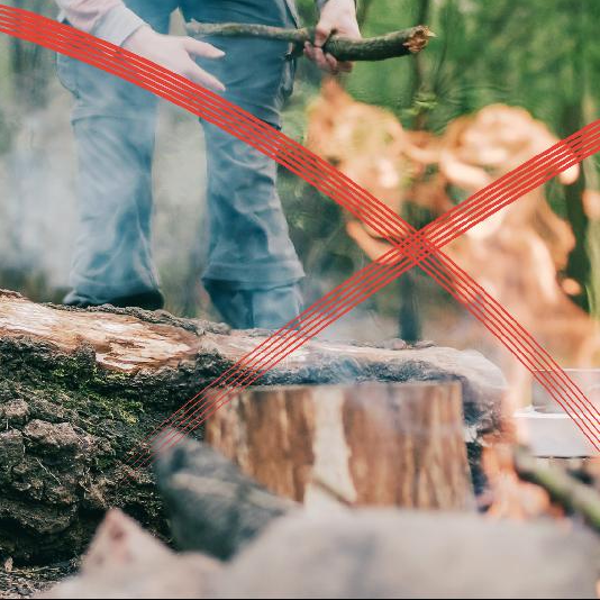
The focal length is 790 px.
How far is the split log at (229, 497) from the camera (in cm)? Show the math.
Edges: (153, 441), (272, 523)
Real size ≈ 30.2 cm
Size in the image = √((272 − 153)² + (523 − 441)²) = 145 px
Distance = focal length × real size ÷ size in the image = 790 × 30.2 ÷ 145 = 164.5 cm
